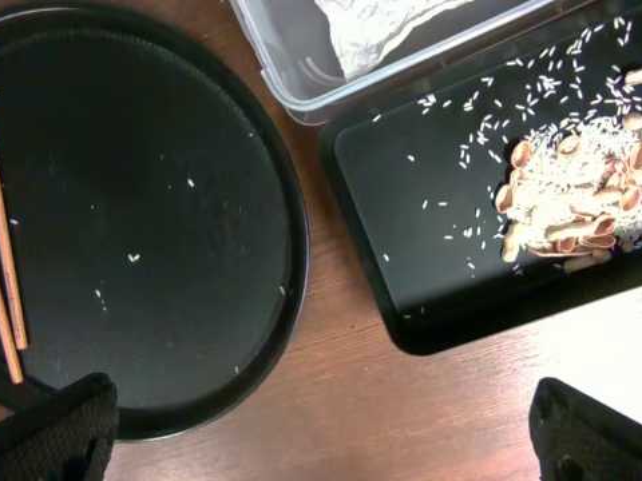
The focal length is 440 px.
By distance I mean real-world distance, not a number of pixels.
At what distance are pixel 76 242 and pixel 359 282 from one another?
0.796ft

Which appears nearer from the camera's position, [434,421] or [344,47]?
[344,47]

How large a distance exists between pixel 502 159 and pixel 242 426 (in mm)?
320

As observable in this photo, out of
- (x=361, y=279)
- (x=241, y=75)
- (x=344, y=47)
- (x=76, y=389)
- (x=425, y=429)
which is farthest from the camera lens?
(x=425, y=429)

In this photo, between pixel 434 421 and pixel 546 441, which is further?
pixel 434 421

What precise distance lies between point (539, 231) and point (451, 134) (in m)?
0.100

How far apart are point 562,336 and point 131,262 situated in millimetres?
364

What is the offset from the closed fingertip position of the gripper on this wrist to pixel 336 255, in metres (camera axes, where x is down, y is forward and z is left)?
(-0.022, 0.260, -0.013)

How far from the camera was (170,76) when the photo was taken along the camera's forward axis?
1.092 feet

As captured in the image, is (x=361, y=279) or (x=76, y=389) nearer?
(x=76, y=389)

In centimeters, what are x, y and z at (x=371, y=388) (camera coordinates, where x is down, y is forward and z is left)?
(12.9, 37.8, -4.4)

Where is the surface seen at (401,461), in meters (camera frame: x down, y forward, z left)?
(0.200, 0.391, -0.073)

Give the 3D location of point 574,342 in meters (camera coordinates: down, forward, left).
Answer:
(0.084, 0.353, -0.208)

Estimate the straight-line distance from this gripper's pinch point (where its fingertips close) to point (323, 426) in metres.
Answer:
0.325

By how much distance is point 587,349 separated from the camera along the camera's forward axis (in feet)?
1.160

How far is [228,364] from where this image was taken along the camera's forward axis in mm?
379

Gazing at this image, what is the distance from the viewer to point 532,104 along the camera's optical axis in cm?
31.4

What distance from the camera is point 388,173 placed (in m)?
0.334

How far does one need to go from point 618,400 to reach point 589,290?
4.74 inches

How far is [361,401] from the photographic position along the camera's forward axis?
382 mm

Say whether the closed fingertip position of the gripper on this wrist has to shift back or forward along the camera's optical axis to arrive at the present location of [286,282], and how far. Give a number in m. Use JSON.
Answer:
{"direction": "forward", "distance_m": 0.260}

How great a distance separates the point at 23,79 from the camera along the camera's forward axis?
34.4 centimetres

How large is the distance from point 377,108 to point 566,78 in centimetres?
13.6

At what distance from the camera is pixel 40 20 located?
12.78 inches

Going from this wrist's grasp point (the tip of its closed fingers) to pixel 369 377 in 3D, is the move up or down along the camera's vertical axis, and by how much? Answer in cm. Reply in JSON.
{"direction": "down", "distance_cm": 8.4}

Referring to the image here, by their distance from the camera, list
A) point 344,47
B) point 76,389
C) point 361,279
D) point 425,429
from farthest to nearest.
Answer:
point 425,429
point 361,279
point 344,47
point 76,389

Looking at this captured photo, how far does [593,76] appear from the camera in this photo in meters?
0.306
